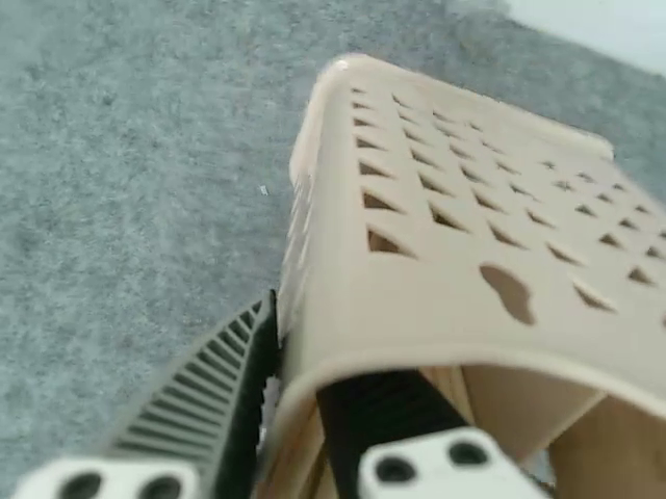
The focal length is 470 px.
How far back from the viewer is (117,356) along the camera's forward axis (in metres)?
0.228

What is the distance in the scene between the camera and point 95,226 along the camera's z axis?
230mm

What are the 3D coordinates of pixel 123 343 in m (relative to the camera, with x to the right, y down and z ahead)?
(-0.096, 0.046, 0.229)

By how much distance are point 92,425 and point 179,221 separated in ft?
0.342

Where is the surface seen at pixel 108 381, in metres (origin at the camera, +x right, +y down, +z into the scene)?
(-0.102, 0.063, 0.226)

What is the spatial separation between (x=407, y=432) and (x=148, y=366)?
188mm

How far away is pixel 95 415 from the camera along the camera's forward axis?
0.736 ft

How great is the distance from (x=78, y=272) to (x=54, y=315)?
0.023 metres

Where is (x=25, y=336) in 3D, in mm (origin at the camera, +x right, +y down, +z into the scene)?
(-139, 42, 223)

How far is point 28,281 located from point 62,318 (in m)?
0.024

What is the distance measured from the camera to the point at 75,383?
0.224 m

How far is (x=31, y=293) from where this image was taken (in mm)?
225

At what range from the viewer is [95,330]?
0.228 metres

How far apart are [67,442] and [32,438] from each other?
1.6 cm

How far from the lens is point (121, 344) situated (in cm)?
22.9

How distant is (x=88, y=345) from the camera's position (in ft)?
0.744

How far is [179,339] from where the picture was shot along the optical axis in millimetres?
232
